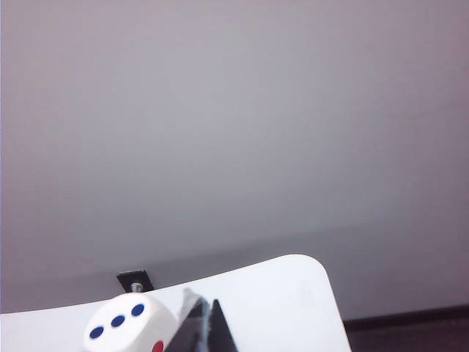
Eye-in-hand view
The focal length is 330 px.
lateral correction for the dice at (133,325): left
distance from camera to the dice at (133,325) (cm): 37.0
